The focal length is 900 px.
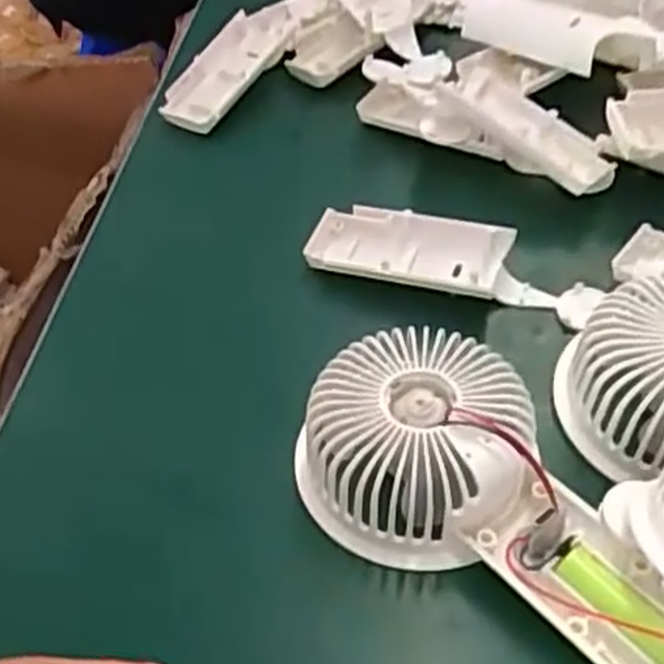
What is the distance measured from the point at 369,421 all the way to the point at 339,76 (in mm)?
260

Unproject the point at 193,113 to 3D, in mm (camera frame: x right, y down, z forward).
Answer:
(-78, -122, 500)

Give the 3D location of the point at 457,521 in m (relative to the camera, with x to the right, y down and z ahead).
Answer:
(0.042, 0.064, 0.308)

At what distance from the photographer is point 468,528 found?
308mm

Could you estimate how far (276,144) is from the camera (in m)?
0.498

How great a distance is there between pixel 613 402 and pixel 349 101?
0.792 ft

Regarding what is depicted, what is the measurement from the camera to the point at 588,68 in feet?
1.581

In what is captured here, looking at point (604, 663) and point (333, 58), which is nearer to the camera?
point (604, 663)

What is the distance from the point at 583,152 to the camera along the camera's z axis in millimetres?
452

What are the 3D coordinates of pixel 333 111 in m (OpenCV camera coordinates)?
(0.000, -0.123, 0.505)

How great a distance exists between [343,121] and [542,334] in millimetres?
172

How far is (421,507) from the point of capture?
1.044 ft

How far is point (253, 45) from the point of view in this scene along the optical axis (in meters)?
0.524

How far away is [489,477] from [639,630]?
0.063 metres

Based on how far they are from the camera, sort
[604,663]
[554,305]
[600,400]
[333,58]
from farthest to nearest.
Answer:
[333,58]
[554,305]
[600,400]
[604,663]

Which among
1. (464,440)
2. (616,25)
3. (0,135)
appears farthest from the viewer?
(0,135)

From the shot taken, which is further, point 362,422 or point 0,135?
point 0,135

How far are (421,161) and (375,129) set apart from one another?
0.033m

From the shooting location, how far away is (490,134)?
17.54 inches

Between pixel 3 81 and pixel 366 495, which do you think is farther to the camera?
pixel 3 81

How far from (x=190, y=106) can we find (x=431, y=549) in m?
0.295

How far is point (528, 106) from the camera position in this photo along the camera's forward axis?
1.503 ft

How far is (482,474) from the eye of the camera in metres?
0.306
